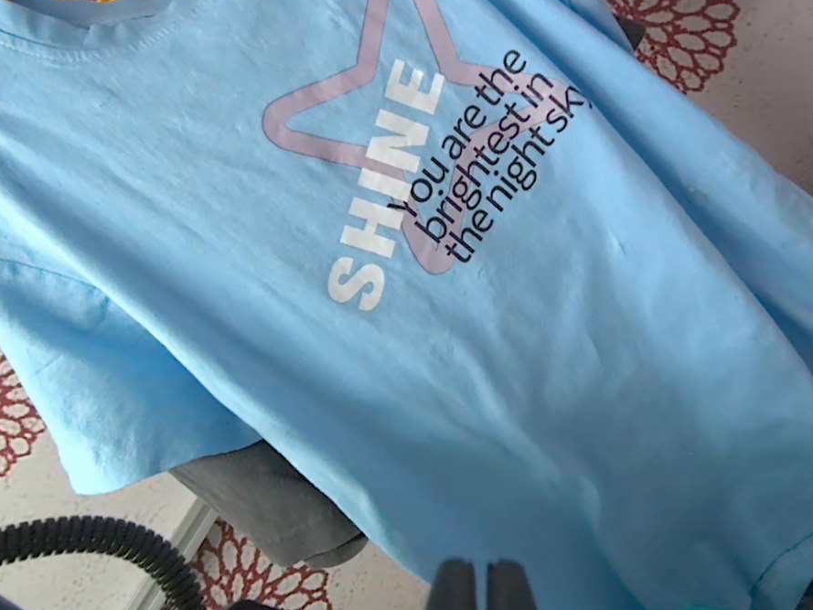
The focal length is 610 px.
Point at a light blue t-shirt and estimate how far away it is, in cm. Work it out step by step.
Pixel: (352, 213)
Edge pixels: (40, 412), (691, 104)
Span in the image = √((691 - 40)² + (412 - 104)²) = 720 px
Actual span ≈ 40.8 cm
Distance from the camera = focal length × actual span / span in the image = 610 × 40.8 / 720 = 34.6 cm
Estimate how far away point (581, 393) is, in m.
0.40
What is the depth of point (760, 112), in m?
0.63
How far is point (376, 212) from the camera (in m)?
0.37
